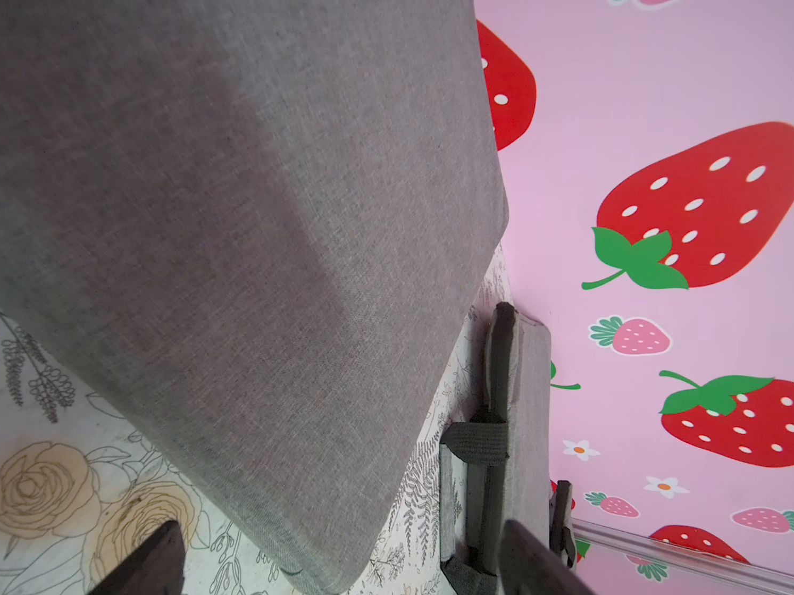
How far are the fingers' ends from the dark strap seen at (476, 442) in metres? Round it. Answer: That's about 0.28 m.
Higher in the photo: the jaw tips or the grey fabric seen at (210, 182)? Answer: The grey fabric seen at (210, 182) is higher in the photo.
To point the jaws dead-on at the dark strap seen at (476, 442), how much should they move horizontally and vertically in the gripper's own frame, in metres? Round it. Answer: To center the dark strap seen at (476, 442) on the tool axis, the gripper moves 0.12 m to the right and 0.15 m down.
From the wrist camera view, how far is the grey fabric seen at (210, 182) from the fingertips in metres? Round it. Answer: Around 0.11 m to the grey fabric seen at (210, 182).
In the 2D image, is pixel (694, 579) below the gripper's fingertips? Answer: Yes.
